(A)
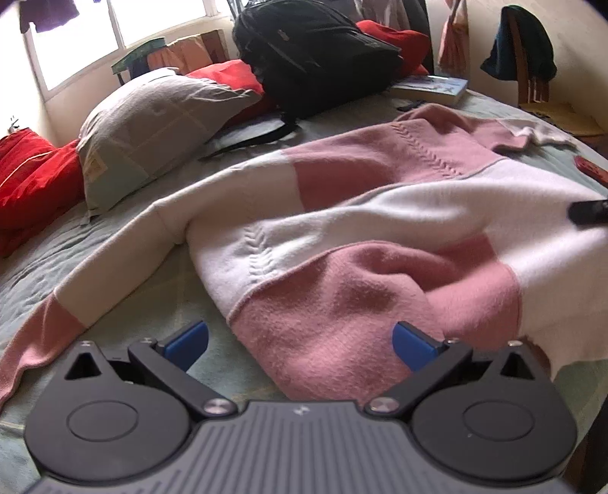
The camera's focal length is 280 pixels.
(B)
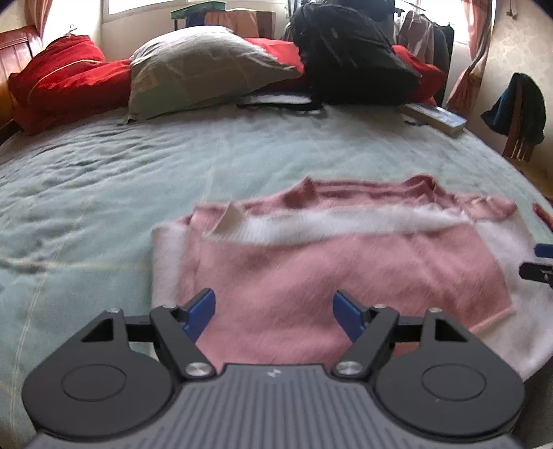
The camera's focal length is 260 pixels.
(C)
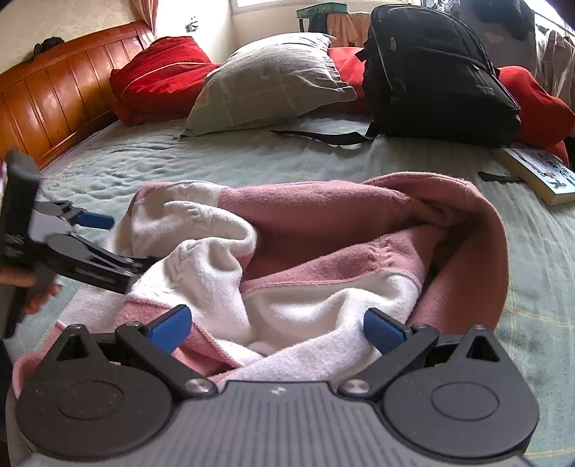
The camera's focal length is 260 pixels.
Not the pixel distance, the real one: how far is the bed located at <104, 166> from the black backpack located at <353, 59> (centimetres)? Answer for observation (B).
59.6 cm.

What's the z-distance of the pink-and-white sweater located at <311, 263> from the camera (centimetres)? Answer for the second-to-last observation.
19.8 cm.

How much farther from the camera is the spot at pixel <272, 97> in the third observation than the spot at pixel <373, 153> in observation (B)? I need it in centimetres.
15.6 cm.

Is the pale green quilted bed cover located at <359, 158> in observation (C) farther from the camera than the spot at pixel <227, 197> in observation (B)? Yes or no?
Yes.

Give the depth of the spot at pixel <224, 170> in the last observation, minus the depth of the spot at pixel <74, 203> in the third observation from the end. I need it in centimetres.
-10.6 cm.

